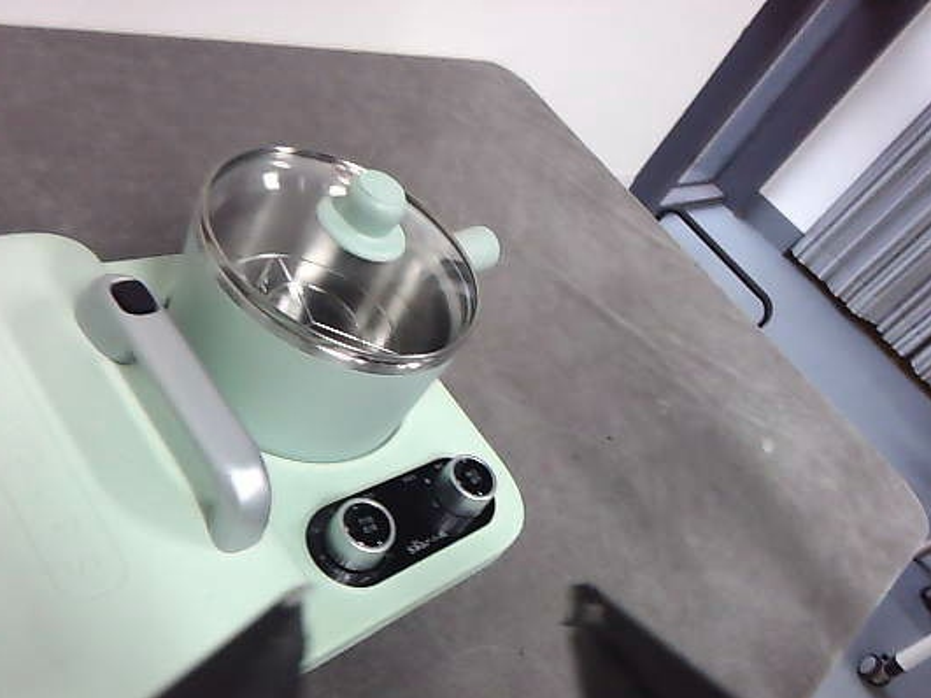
What forward advance puts the fingertips level with the lid at (319, 244) (centimeters)? About 31.3 cm, forward only.
Compared with the jaws, is the lid at (319, 244) on the left or the right? Left, I think.
Say whether I should move up or down, in my camera's view, to point at the lid at (319, 244). Go up.
